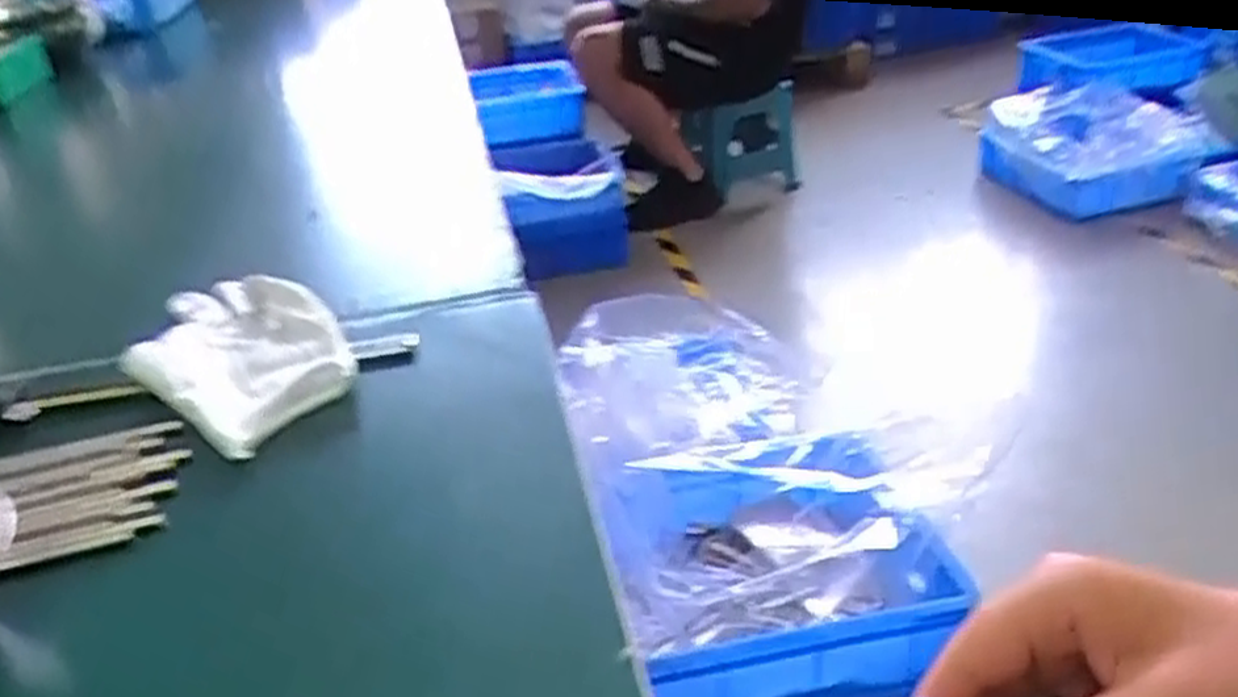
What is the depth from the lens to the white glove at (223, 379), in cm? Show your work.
Edges: (174, 294), (311, 411)
Physical size across the view ≈ 9.9 cm
Size in the image = √((311 - 174)² + (411 - 294)²) = 180 px
Focal length ≈ 1010 px
Distance from the camera = focal length × physical size / size in the image = 1010 × 9.9 / 180 = 55.5 cm
